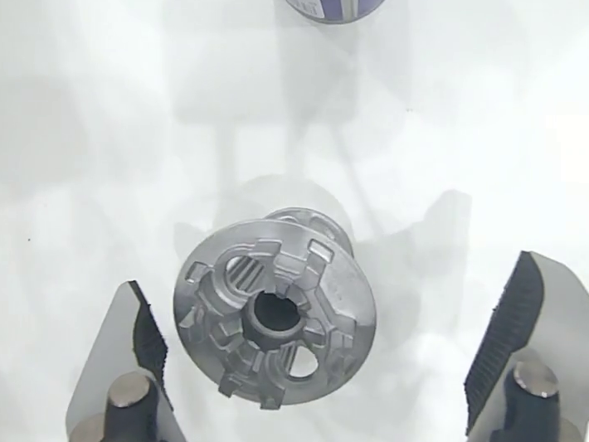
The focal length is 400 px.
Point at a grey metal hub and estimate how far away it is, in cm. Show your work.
Position in the image: (274, 307)
Opposite edges: (181, 342), (366, 281)
Span in the image = sqrt((366 - 181)^2 + (342 - 281)^2) = 195 px
True span ≈ 5.8 cm
Depth = focal length * true span / span in the image = 400 * 5.8 / 195 = 11.9 cm
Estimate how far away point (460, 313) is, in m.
0.169
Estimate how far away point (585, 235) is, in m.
0.155
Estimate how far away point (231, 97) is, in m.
0.147
